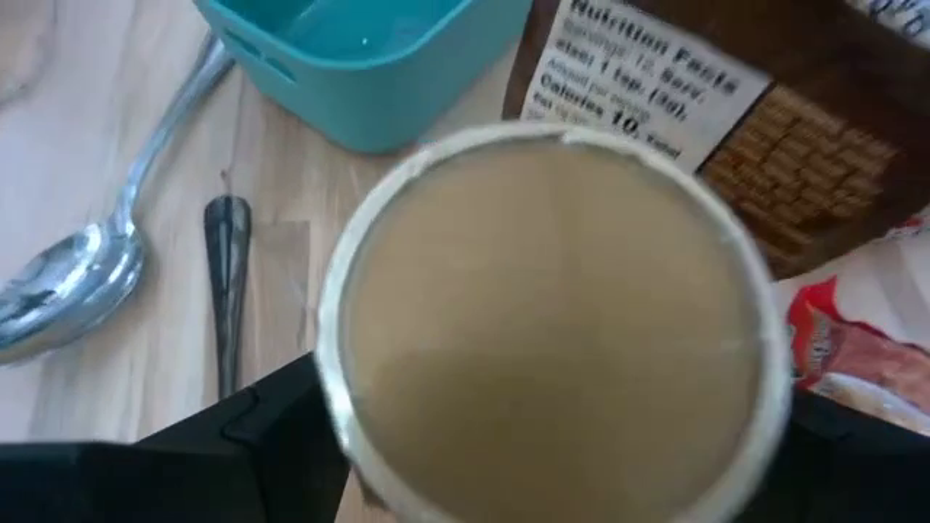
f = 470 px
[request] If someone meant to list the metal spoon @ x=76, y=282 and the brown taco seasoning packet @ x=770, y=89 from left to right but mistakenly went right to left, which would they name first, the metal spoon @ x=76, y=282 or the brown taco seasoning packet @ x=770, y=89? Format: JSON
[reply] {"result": "the brown taco seasoning packet"}
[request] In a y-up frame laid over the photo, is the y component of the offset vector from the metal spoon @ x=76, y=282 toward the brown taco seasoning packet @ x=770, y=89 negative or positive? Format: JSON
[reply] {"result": "positive"}
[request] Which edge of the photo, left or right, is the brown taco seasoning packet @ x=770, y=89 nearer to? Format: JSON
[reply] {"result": "right"}
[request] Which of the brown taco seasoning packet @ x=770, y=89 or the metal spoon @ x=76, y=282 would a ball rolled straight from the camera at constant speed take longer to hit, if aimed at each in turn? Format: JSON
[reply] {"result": "the metal spoon"}
